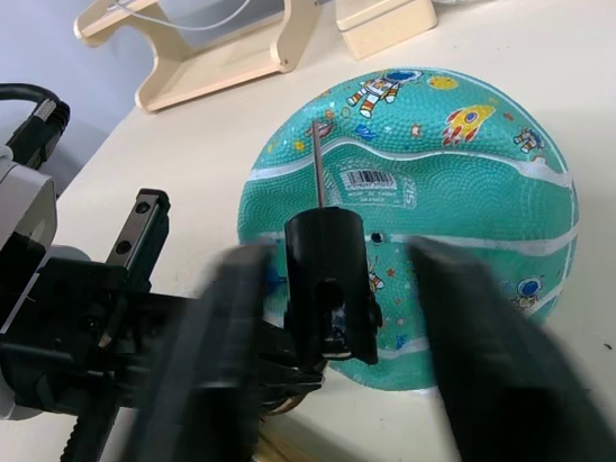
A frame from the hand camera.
What's the camera's distance to the surface at (381,161)? Use centimeters.
21.8 centimetres
Depth to the surface at (545,290), please. Use centimeters.
17.8 centimetres
Range to the surface at (372,301)? Use centimeters.
9.6 centimetres
